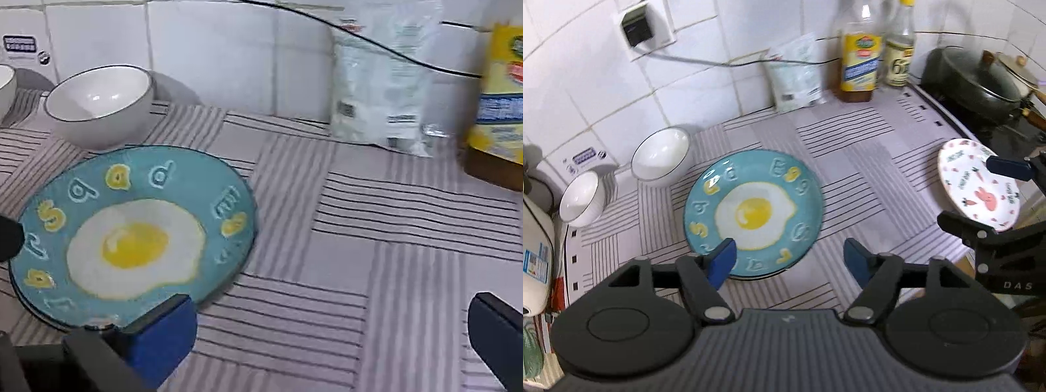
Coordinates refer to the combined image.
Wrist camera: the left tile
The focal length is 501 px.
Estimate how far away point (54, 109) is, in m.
0.460
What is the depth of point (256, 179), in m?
0.461
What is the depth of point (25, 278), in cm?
30.9
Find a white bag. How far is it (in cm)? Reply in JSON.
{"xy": [384, 79], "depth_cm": 45.5}
